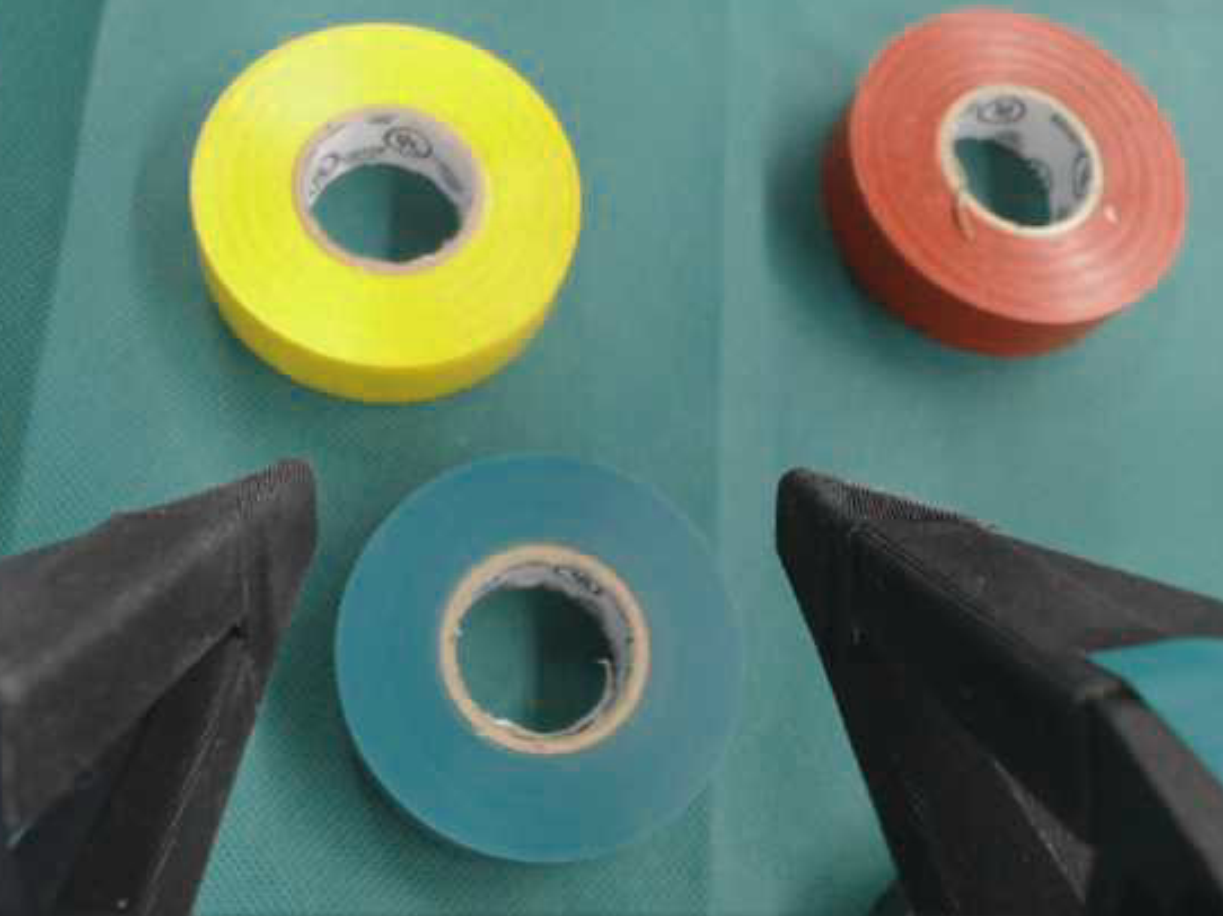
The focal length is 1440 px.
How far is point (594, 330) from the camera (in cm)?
29.1
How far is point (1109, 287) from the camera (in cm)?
29.0
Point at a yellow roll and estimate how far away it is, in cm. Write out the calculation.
Location: (359, 328)
Endpoints: (192, 213), (578, 213)
Size in pixels = 578 − 192 = 386 px
True size ≈ 7.3 cm
Depth = focal length × true size ÷ size in pixels = 1440 × 7.3 ÷ 386 = 27.2 cm
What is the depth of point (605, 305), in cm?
29.3
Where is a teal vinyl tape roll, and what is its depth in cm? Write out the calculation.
Location: (506, 790)
Endpoints: (337, 659), (738, 659)
Size in pixels = 738 − 337 = 401 px
True size ≈ 7.0 cm
Depth = focal length × true size ÷ size in pixels = 1440 × 7.0 ÷ 401 = 25.1 cm
